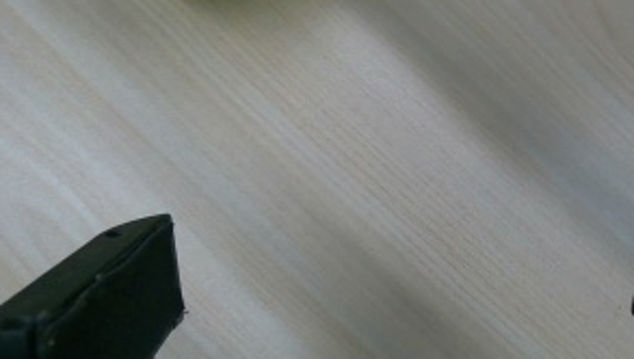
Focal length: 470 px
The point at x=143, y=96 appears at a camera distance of 162 mm.
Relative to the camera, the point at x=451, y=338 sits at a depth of 141 mm.
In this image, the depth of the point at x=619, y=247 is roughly 141 mm.
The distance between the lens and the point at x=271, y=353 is 146 mm.
